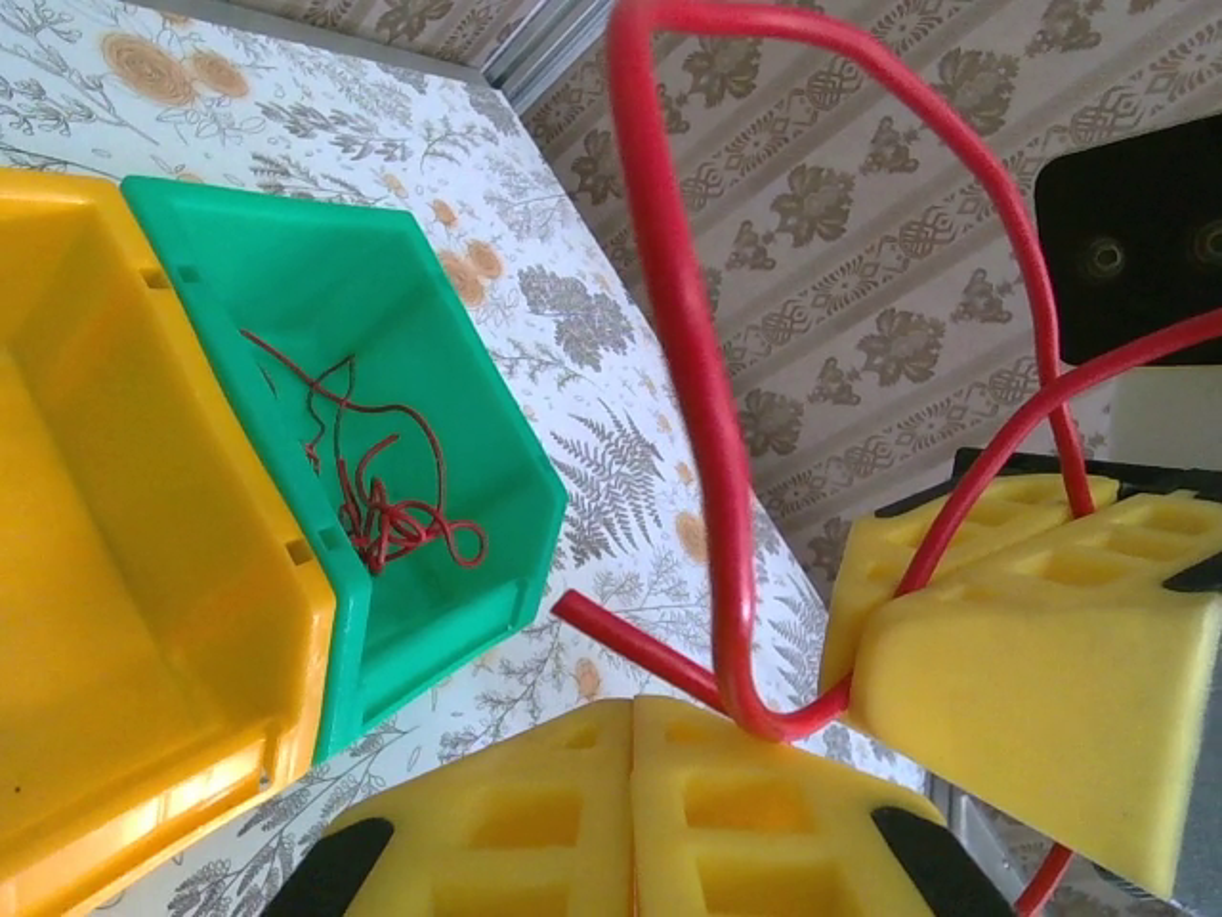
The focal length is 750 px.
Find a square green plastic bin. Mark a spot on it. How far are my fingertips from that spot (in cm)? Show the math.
Where the fingertips would meet: pixel (631, 732), depth ≈ 9.4 cm
Square green plastic bin: pixel (333, 281), depth ≈ 31.3 cm
Ahead = object depth - fingertip depth = 31.3 - 9.4 = 21.9 cm
Right of the fingertips ≈ -12.2 cm
Down from the fingertips ≈ -10.9 cm
Total distance = √(ahead² + right² + down²) = √(21.9² + (-12.2)² + (-10.9)²) = 27.3 cm
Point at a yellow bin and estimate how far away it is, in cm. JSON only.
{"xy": [167, 602], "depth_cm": 22.9}
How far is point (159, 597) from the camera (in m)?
0.230
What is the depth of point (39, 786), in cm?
19.8
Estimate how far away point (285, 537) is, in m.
0.202
